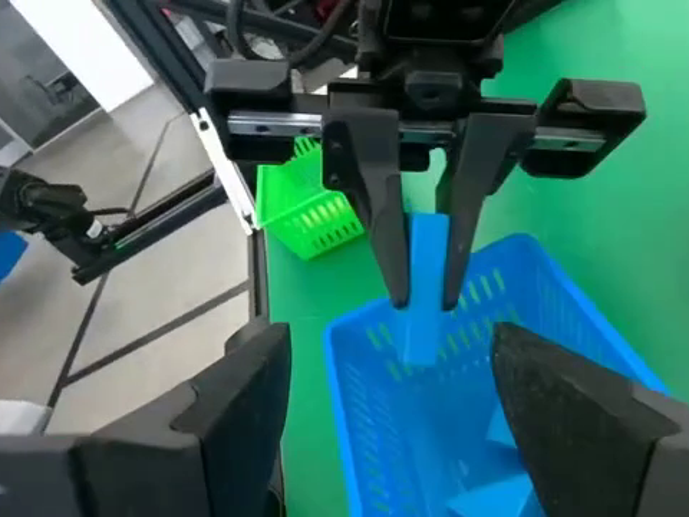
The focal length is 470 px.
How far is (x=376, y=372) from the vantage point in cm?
25.2

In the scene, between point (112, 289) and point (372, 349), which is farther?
point (112, 289)

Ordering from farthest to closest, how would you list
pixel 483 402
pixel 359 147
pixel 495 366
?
pixel 483 402 → pixel 359 147 → pixel 495 366

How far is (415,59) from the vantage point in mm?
192

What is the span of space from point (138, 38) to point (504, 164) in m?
0.390

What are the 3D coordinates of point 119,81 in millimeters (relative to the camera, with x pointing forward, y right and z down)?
(4231, -2063, -1627)

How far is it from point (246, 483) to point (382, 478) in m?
0.138

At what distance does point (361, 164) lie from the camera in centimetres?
18.6

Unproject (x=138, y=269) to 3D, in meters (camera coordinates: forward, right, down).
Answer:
(2.551, -1.136, 0.060)

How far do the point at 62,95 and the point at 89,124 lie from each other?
0.387m

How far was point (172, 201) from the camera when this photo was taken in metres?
0.590

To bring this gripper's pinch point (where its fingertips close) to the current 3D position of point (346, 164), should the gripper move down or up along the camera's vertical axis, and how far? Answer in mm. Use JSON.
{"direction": "up", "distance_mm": 59}

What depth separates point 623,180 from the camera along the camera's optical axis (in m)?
0.292

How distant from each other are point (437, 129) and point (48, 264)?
374.8cm

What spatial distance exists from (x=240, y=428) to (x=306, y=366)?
0.242m

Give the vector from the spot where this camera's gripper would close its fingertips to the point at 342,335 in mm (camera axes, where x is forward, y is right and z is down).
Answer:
(131, -11, 21)

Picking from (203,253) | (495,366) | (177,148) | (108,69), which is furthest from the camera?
(108,69)

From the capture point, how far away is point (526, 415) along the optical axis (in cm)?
8.8

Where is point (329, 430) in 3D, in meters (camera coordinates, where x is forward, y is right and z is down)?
(0.265, -0.009, 0.098)

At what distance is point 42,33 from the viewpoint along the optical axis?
3.829 metres

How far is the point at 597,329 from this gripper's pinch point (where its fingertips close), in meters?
0.106

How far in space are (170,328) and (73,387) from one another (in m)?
0.521

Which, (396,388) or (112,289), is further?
(112,289)

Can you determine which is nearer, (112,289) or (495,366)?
(495,366)

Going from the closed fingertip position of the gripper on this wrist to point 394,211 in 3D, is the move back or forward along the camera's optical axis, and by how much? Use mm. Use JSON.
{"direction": "forward", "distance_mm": 70}

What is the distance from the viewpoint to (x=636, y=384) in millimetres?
73

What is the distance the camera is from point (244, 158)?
0.235m
